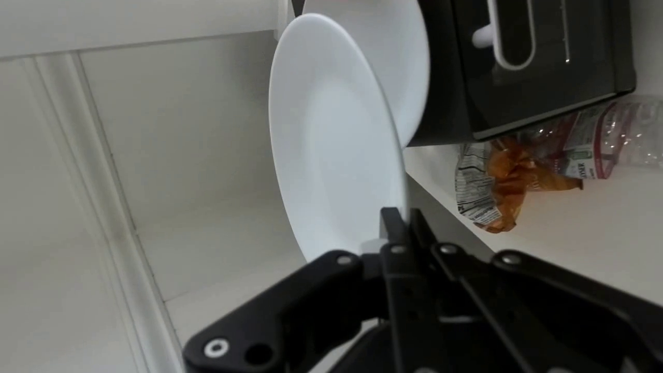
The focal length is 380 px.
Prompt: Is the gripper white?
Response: No, it's black

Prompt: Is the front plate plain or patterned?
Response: Plain white

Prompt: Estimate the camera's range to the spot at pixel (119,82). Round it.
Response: Its depth is about 75 cm.

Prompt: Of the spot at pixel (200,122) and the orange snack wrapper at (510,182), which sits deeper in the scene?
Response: The spot at pixel (200,122), it's more distant.

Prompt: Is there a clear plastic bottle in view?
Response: Yes, a clear bottle

